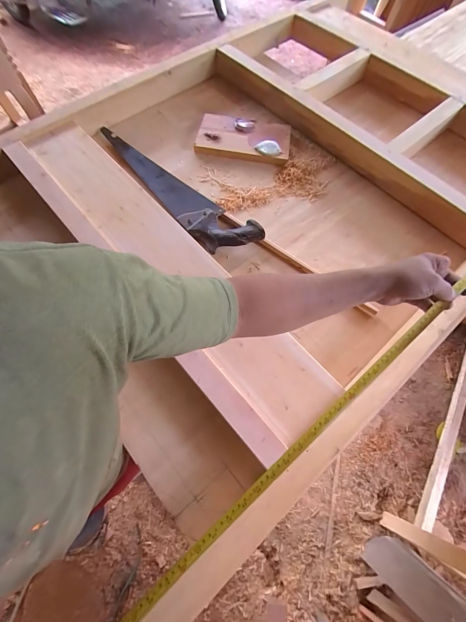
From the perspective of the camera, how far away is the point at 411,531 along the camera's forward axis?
1.034 m

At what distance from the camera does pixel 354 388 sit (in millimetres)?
395

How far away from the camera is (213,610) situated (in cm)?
107.5

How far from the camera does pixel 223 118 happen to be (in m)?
0.838

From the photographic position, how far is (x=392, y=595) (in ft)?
3.346

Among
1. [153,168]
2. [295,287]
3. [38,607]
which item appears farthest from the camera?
[38,607]

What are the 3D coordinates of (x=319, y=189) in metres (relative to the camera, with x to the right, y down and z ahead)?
(0.246, -0.340, 0.783)

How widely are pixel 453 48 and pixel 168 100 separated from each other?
112.6cm

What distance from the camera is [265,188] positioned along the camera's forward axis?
774 millimetres

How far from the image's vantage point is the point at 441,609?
79.7 centimetres

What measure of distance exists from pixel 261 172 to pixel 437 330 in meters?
0.602

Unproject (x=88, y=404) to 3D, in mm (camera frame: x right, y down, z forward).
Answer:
(-123, 80, 238)

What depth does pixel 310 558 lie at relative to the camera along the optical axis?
1141 mm

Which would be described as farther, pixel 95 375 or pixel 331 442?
pixel 331 442

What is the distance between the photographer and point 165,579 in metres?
0.341

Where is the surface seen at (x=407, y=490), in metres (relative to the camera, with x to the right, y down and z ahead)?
(0.782, 0.802, 1.213)

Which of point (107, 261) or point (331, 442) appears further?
point (331, 442)

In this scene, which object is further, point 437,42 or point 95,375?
point 437,42

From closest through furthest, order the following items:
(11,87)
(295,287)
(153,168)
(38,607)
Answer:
(295,287), (153,168), (38,607), (11,87)

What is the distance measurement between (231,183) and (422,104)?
67.3 cm

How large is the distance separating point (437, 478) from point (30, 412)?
1573 mm

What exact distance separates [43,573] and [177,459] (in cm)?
116.1

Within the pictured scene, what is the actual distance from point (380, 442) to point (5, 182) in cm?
170.5
